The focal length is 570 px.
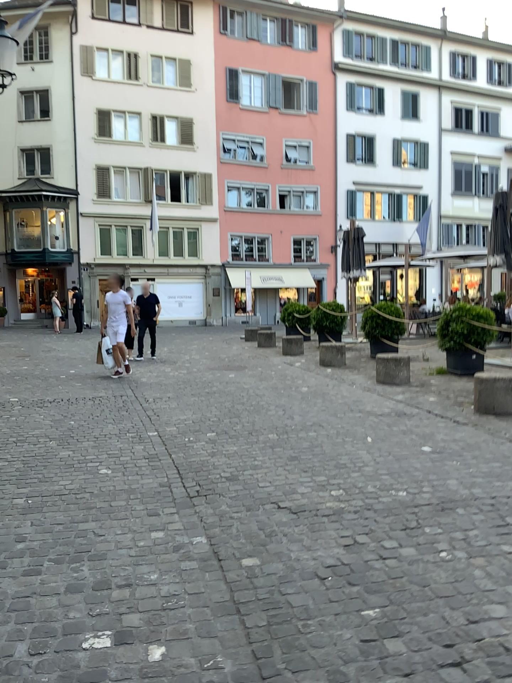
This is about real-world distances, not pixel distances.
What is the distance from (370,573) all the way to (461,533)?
2.35 feet

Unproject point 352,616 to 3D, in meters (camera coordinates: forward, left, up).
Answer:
(2.35, -0.40, -1.17)

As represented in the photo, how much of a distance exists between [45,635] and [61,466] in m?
2.29

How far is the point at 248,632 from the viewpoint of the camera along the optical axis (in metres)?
2.28

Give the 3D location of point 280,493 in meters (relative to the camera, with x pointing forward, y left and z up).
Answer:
(3.81, -0.17, -1.07)

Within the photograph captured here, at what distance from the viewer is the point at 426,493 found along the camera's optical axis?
373cm

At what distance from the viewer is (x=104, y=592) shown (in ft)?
8.38

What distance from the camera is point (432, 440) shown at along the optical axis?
4.96 metres

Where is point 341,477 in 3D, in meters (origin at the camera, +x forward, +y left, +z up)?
(4.08, -0.62, -1.03)

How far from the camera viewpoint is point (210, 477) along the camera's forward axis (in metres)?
4.17

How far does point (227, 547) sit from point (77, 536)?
842 mm

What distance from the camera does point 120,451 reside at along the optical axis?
4.88m

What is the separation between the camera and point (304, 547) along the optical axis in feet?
9.85

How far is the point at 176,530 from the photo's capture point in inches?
127

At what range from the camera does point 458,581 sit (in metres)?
2.58
